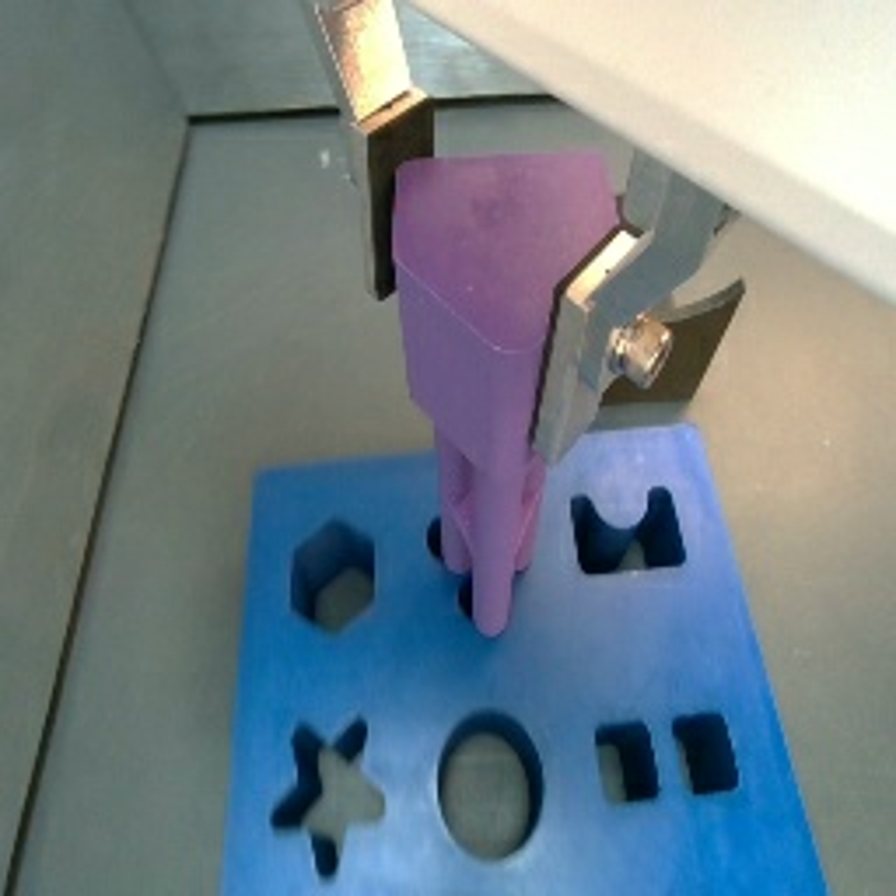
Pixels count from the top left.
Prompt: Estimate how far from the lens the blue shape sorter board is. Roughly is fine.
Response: 232 millimetres

